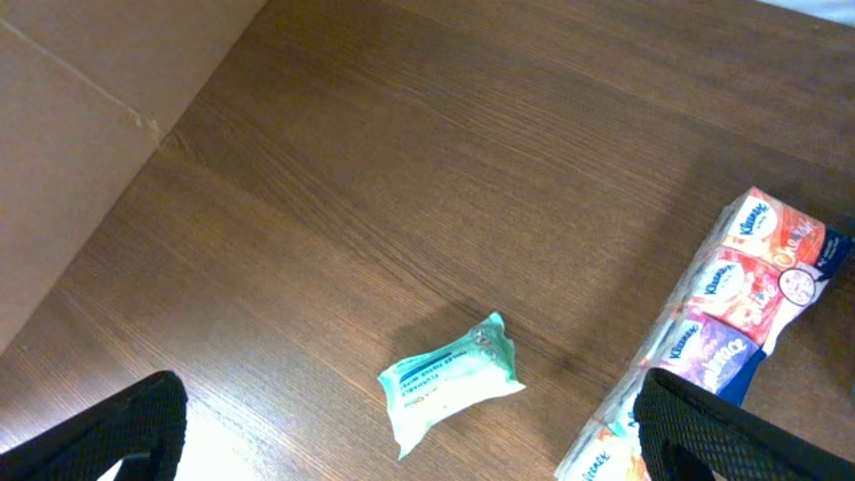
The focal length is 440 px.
To guard the teal wipes pack at (448, 378) against a sideways collision with the tissue multipack at (730, 314), on which side of the teal wipes pack at (448, 378) should a bumper go, left or right? Right.
Suppose the robot is aiming for the teal wipes pack at (448, 378) but is positioned above the tissue multipack at (730, 314) by mistake. To fix this, should it move right or left? Left.
